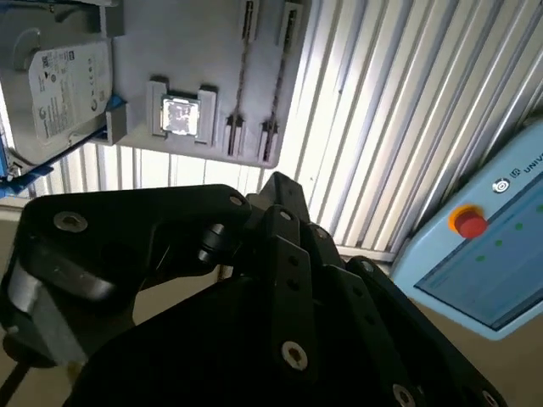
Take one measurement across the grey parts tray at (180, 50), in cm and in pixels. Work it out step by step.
Actual size ≈ 17.0 cm
Edges: (113, 58), (294, 85)
Size in pixels = √((294 - 113)² + (85 - 58)²) = 183 px
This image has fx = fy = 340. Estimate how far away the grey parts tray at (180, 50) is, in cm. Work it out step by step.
Distance from the camera = focal length · actual size / size in pixels = 340 · 17.0 / 183 = 31.6 cm
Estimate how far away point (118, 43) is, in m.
0.303
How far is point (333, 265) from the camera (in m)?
0.101
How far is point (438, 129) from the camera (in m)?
0.355
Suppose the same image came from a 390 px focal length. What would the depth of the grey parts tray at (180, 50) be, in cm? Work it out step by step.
Distance from the camera = focal length · actual size / size in pixels = 390 · 17.0 / 183 = 36.2 cm
